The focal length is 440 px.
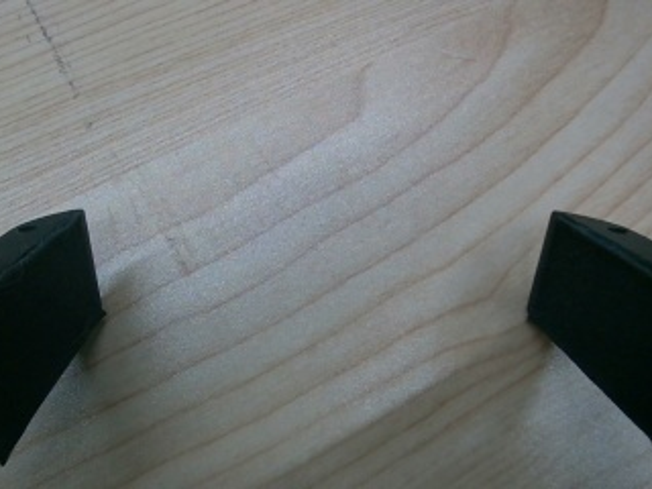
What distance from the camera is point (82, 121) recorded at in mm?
112

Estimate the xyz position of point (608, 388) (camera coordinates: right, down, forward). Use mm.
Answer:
(47, 24, 78)

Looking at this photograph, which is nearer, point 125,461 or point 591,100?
point 125,461

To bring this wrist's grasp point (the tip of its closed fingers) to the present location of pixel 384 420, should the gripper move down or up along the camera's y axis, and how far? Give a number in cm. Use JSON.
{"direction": "down", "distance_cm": 4.1}

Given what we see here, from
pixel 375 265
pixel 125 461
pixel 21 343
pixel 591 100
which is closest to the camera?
pixel 21 343

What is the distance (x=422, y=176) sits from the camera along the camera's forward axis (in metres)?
0.116

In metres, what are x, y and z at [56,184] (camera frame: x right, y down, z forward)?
(-0.068, -0.015, 0.105)

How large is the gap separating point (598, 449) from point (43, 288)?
0.110 meters

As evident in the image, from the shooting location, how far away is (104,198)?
4.12 inches

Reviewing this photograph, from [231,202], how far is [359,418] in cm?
5.8

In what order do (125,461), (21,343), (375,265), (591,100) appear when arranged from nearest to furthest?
(21,343), (125,461), (375,265), (591,100)

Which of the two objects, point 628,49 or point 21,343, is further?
point 628,49

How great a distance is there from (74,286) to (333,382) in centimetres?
5.4

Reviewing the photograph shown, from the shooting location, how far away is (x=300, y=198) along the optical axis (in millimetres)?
110

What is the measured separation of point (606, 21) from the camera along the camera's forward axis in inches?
5.64

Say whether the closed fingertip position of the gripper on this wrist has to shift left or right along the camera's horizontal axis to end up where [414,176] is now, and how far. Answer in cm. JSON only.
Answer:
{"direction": "right", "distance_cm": 2.7}

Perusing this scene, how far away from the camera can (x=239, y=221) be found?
0.106 meters

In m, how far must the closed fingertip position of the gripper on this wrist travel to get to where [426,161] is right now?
0.036

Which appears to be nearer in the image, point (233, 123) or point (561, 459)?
point (561, 459)

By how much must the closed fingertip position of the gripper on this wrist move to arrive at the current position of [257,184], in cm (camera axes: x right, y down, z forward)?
(-1.2, -1.1, 0.3)

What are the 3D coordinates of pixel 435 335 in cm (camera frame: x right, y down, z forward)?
(2.4, 2.0, 10.1)

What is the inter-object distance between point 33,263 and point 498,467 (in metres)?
0.094

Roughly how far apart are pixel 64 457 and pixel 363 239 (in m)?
0.079

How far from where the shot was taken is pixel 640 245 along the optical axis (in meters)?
0.076

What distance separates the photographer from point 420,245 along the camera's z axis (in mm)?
108

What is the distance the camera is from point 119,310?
9.5 centimetres

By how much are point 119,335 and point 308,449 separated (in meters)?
0.047
